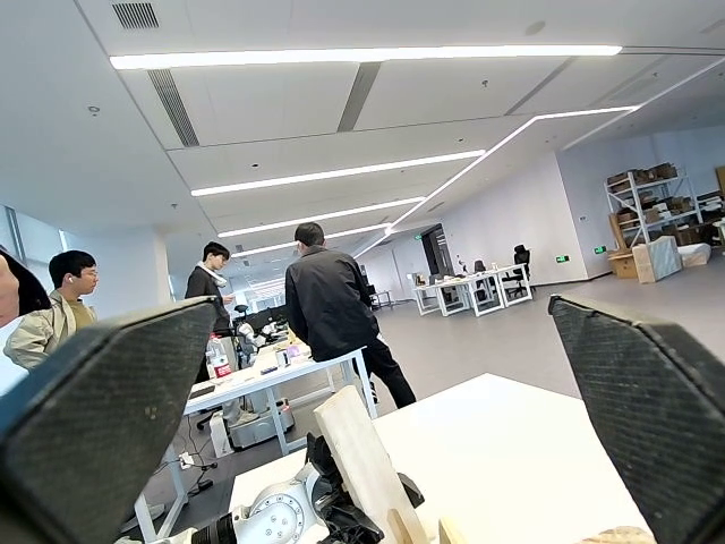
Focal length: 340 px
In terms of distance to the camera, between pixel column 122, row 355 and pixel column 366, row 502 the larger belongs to pixel column 366, row 502.
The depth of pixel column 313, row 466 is 349 mm.
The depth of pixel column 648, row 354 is 61 mm.
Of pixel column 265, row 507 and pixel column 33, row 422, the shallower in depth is pixel column 33, row 422.
